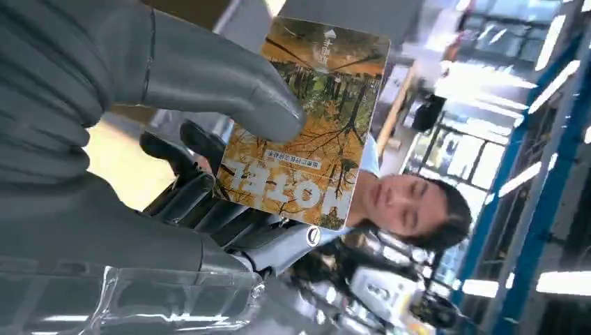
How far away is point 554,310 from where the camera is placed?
112.26 inches

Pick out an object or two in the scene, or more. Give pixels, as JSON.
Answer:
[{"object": "card", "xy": [310, 132]}]

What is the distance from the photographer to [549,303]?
9.602ft

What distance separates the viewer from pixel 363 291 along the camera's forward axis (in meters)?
1.788

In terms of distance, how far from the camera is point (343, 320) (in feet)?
6.296

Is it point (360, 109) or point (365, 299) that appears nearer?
point (360, 109)

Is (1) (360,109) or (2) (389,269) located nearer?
(1) (360,109)

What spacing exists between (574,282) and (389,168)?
1730 mm

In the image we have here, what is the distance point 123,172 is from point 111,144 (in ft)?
0.171

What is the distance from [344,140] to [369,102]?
0.059ft

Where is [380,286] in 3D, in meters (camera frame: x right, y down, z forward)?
(0.494, 0.682, 1.761)

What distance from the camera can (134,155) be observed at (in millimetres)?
479

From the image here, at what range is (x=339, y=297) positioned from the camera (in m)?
1.932

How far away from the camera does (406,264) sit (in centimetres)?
182.6

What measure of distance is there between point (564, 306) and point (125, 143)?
379.9 cm

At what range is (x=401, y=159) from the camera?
117.02 inches

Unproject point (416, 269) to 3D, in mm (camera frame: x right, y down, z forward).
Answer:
(717, 589, 1788)
